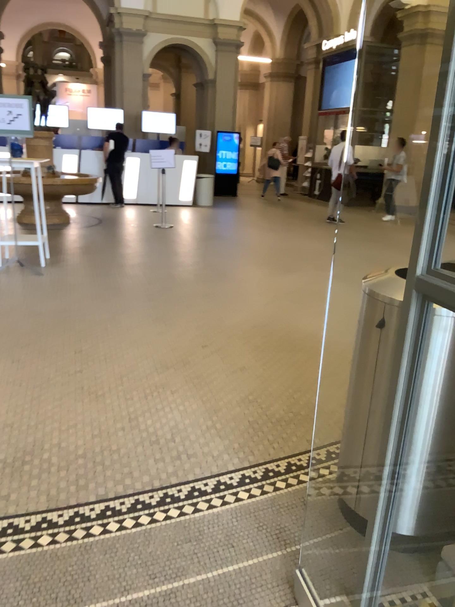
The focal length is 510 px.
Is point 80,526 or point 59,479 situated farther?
point 59,479

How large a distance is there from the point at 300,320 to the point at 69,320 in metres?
1.98

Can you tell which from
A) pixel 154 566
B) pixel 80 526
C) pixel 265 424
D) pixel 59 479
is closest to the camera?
pixel 154 566

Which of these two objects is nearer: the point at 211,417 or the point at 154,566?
the point at 154,566

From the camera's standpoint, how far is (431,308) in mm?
1536

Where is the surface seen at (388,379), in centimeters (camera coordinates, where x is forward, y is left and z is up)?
(159, -50, -24)

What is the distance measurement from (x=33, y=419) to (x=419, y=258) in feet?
7.24

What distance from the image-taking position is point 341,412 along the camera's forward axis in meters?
2.86

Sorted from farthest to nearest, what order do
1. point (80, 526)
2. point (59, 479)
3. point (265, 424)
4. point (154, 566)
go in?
point (265, 424) > point (59, 479) > point (80, 526) > point (154, 566)

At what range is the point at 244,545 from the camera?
192 cm

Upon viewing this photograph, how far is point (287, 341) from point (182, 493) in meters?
1.97

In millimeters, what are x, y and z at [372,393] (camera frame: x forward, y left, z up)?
(1868, -531, -340)

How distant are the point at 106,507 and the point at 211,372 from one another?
4.59 feet

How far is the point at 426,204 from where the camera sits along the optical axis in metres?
1.25

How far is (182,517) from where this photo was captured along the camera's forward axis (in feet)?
6.76

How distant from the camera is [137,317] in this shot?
4.31m

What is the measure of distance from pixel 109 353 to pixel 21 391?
2.37 feet

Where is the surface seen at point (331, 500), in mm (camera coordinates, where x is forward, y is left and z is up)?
(2205, -451, -866)

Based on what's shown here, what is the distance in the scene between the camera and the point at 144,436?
2.60 m

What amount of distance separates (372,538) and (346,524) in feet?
1.83

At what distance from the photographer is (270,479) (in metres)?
2.32

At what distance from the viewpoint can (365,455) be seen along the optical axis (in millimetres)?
2098

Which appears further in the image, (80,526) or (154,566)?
(80,526)
